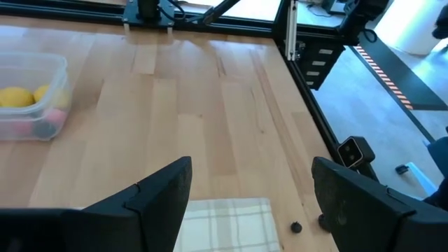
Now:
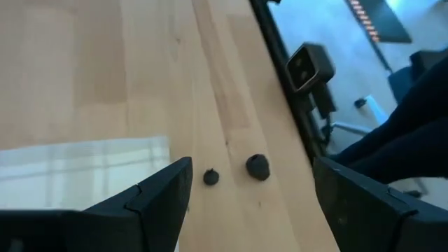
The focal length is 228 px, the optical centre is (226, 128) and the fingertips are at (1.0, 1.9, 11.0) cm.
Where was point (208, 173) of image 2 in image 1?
[294, 224]
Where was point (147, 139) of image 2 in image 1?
[257, 198]
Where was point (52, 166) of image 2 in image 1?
[209, 213]
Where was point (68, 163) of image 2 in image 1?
[217, 212]
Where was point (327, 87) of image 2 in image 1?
[370, 165]
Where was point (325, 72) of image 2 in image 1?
[369, 156]
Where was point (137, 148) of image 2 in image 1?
[252, 204]
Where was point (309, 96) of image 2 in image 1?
[357, 171]
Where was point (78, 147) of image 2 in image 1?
[220, 201]
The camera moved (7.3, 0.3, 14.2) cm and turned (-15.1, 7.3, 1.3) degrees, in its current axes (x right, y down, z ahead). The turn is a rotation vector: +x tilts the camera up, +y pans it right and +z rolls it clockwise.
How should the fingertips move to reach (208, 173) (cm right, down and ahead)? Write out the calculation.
Match in image 1: (294, 224)
Lens distortion: small
Without the rotation = (294, 224) rotated by (15.1, -7.3, -1.3) degrees = (261, 156)
Shift in x = 261 − 208 = 53 px
Pixels from centre = 261 − 226 = 35 px
Depth = (focal length × move right − pixels from centre × move ahead) / shift = (228 × 7.3 − 35 × 14.2) / 53 = (1664.4 − 497) / 53 = 1167.4 / 53 = 22.0 cm
Right of the camera = (x − centre x) × depth / focal length = (208 − 226) × 22.0 / 228 = -1.7 cm
Down from the camera = (y − centre y) × depth / focal length = (173 − 128) × 22.0 / 228 = 4.3 cm
From the fingertips = (right, down, depth) − fingertips = (-1.7, 4.3, 22.0) − (1.0, 1.9, 11.0) = (-2.7, 2.4, 11.0) cm
Between the fingers? no
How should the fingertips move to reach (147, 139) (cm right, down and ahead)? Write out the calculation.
Match in image 1: (257, 198)
Lens distortion: small
Without the rotation = (257, 198) rotated by (15.1, -7.3, -1.3) degrees = (228, 135)
Shift in x = 228 − 147 = 81 px
Pixels from centre = 228 − 226 = 2 px
Depth = (focal length × move right − pixels from centre × move ahead) / shift = (228 × 7.3 − 2 × 14.2) / 81 = (1664.4 − 28.4) / 81 = 1636 / 81 = 20.2 cm
Right of the camera = (x − centre x) × depth / focal length = (147 − 226) × 20.2 / 228 = -7.0 cm
Down from the camera = (y − centre y) × depth / focal length = (139 − 128) × 20.2 / 228 = 1.0 cm
From the fingertips = (right, down, depth) − fingertips = (-7.0, 1.0, 20.2) − (1.0, 1.9, 11.0) = (-8.0, -0.9, 9.2) cm
Between the fingers? no
